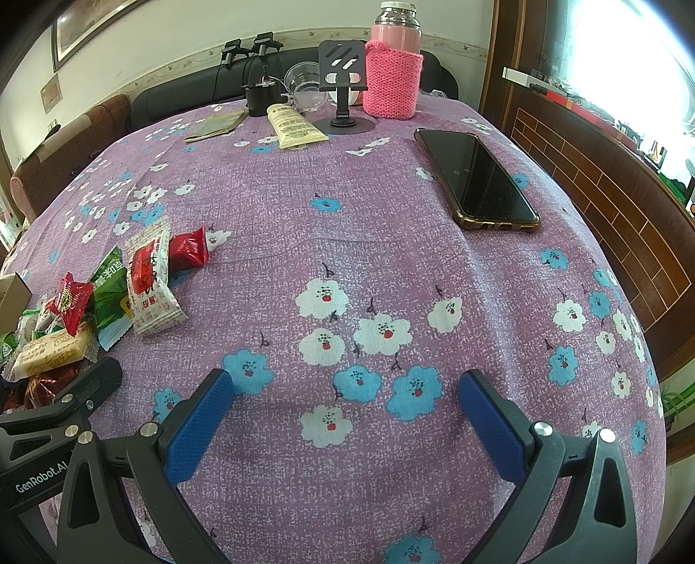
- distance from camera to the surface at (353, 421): 103 mm.
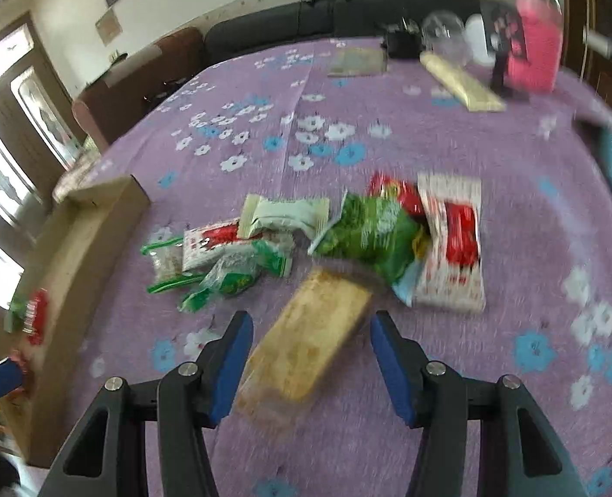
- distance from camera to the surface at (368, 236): 127 mm.
